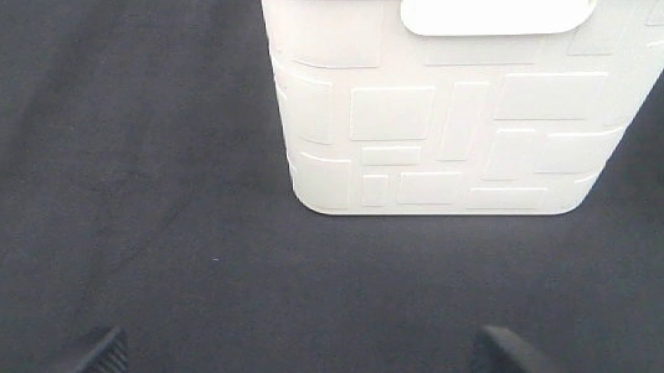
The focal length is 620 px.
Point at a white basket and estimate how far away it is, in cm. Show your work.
Pixel: (458, 97)
Opposite edges: (273, 74), (659, 74)
Size in the image = 659 - 273 = 386 px
Physical size ≈ 22.3 cm
Depth = focal length · physical size / size in the image = 620 · 22.3 / 386 = 35.8 cm
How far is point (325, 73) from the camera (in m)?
0.357
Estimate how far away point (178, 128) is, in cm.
55.8
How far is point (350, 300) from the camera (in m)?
0.433
